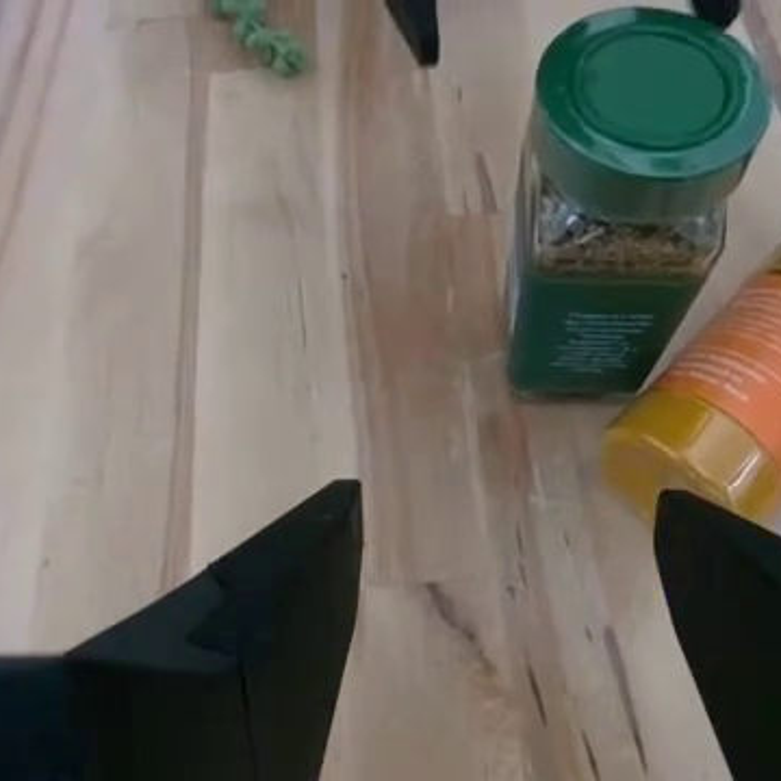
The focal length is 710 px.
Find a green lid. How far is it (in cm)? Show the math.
Pixel: (654, 105)
Edges: (534, 114), (769, 114)
Apparent size = 769 − 534 = 235 px
Physical size ≈ 4.3 cm
Depth = focal length × physical size / apparent size = 710 × 4.3 / 235 = 13.0 cm
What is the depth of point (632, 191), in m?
0.13
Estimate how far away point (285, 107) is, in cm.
27.3
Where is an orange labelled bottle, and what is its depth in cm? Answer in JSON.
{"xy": [740, 413], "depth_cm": 17.2}
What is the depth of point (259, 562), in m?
0.07
